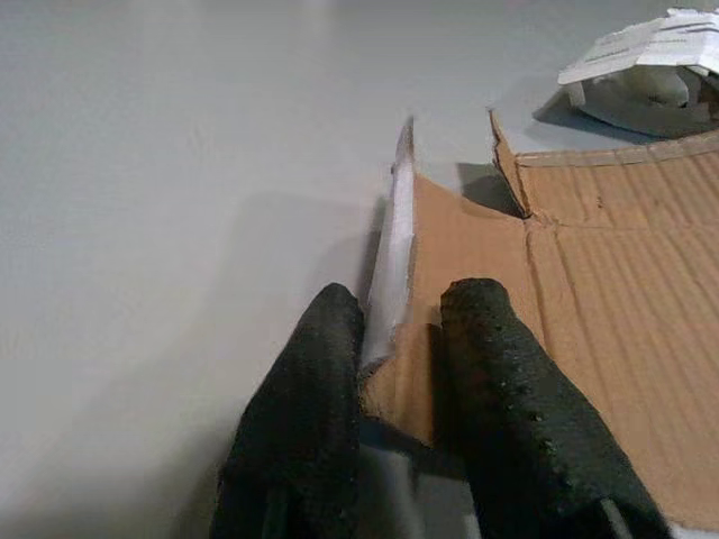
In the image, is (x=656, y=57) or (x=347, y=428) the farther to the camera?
(x=656, y=57)

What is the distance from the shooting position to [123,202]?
0.526 ft

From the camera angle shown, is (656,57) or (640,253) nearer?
(640,253)

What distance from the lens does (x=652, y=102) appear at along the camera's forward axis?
249 mm

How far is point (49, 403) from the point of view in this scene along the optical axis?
0.097 m

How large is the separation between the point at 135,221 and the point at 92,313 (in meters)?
0.042

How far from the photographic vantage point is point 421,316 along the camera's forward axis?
10.9 centimetres

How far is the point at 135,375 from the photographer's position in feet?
0.343

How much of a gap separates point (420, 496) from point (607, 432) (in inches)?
1.48

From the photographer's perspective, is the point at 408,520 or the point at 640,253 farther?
the point at 640,253

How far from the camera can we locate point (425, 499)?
0.084 metres

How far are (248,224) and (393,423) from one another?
0.308 ft

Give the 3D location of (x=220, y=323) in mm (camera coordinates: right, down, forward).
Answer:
(-36, 15, 120)

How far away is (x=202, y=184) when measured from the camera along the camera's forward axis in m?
0.174

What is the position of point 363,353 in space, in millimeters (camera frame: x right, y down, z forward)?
(0, 16, 86)

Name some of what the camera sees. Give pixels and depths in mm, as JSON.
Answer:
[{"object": "cardboard", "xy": [584, 257], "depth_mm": 154}]

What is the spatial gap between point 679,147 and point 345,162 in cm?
14.6

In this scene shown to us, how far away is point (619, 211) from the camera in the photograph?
0.175 meters
